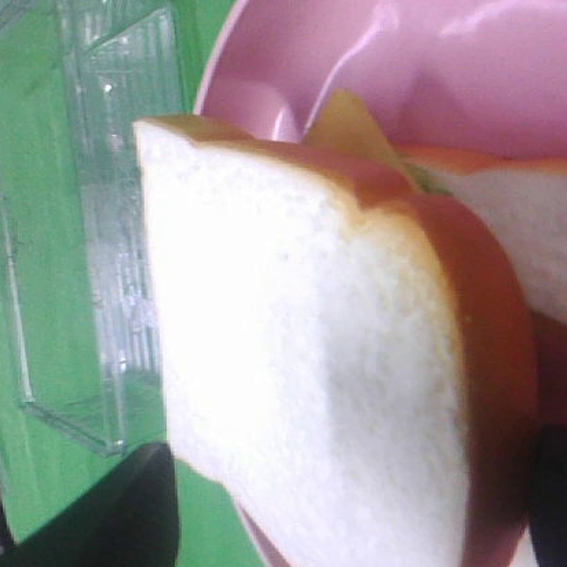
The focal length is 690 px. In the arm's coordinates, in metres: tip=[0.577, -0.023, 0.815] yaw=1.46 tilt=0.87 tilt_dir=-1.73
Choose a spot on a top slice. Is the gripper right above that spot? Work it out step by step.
Top slice: at (317, 387)
Where the gripper would land: (382, 465)
Offset right in the picture ≈ -0.021 m
Offset up in the picture ≈ 0.007 m
Picture right, in the arm's axes = (cos(yaw), sin(yaw)) = (cos(1.46), sin(1.46)) = (0.111, 0.994)
Picture up, in the arm's axes = (-sin(yaw), cos(yaw)) = (-0.994, 0.111)
Move = offset right × picture right + offset up × picture up = -0.021 × (0.111, 0.994) + 0.007 × (-0.994, 0.111) = (-0.009, -0.020) m
Goal = tip + move = (0.577, -0.023) + (-0.009, -0.020) = (0.568, -0.043) m
Length of the move = √((-0.009)² + (-0.020)²) = 0.022 m
Lined up (within 0.02 m)? 0.022 ≥ 0.02, so no
